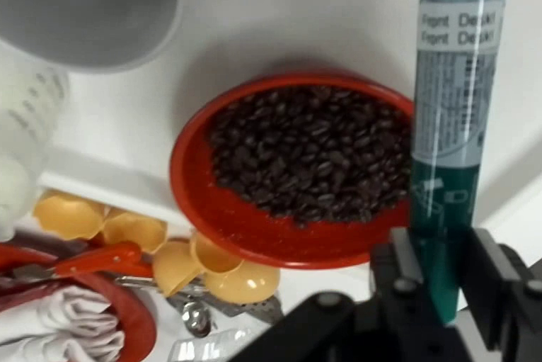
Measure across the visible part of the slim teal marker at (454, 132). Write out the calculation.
Physical size ≈ 1.9 cm
Edge pixels: (414, 127), (483, 136)
Apparent size = √((483 − 414)² + (136 − 127)²) = 70 px
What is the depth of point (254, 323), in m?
0.506
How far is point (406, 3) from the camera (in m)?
0.277
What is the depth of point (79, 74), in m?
0.295
